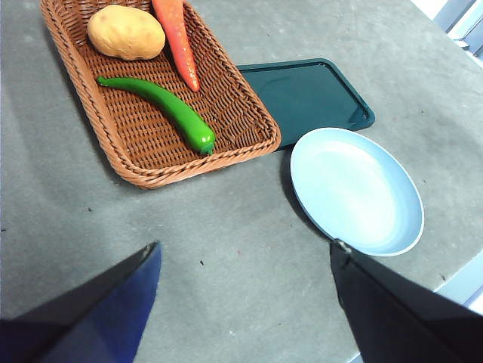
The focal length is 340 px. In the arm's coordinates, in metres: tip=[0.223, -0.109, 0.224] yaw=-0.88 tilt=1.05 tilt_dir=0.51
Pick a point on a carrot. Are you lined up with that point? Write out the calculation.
Carrot: at (179, 39)
Spot straight below the gripper: (174, 361)
Error right in the image ≈ -0.049 m
Error up in the image ≈ 0.360 m
Image right, in the arm's axes = (cos(yaw), sin(yaw)) = (cos(-0.88), sin(-0.88)) = (0.637, -0.771)
Image up, in the arm's axes = (-sin(yaw), cos(yaw)) = (0.771, 0.637)
Move = error right × image right + error up × image up = -0.049 × (0.637, -0.771) + 0.360 × (0.771, 0.637) = (0.246, 0.267) m
Goal = tip + move = (0.223, -0.109) + (0.246, 0.267) = (0.469, 0.158) m
Distance to move = √(0.246² + 0.267²) = 0.363 m
Lined up (within 0.02 m)? 0.363 ≥ 0.02, so no
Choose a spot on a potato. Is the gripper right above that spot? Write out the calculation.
Potato: at (126, 32)
Spot straight below the gripper: (174, 361)
Error right in the image ≈ -0.110 m
Error up in the image ≈ 0.335 m
Image right, in the arm's axes = (cos(yaw), sin(yaw)) = (cos(-0.88), sin(-0.88)) = (0.637, -0.771)
Image up, in the arm's axes = (-sin(yaw), cos(yaw)) = (0.771, 0.637)
Move = error right × image right + error up × image up = -0.110 × (0.637, -0.771) + 0.335 × (0.771, 0.637) = (0.188, 0.298) m
Goal = tip + move = (0.223, -0.109) + (0.188, 0.298) = (0.411, 0.189) m
Distance to move = √(0.188² + 0.298²) = 0.352 m
Lined up (within 0.02 m)? 0.352 ≥ 0.02, so no
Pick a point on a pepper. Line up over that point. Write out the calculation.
Pepper: at (179, 115)
Spot straight below the gripper: (174, 361)
Error right in the image ≈ -0.032 m
Error up in the image ≈ 0.242 m
Image right, in the arm's axes = (cos(yaw), sin(yaw)) = (cos(-0.88), sin(-0.88)) = (0.637, -0.771)
Image up, in the arm's axes = (-sin(yaw), cos(yaw)) = (0.771, 0.637)
Move = error right × image right + error up × image up = -0.032 × (0.637, -0.771) + 0.242 × (0.771, 0.637) = (0.166, 0.179) m
Goal = tip + move = (0.223, -0.109) + (0.166, 0.179) = (0.389, 0.070) m
Distance to move = √(0.166² + 0.179²) = 0.244 m
Already lined up (within 0.02 m)? 0.244 ≥ 0.02, so no
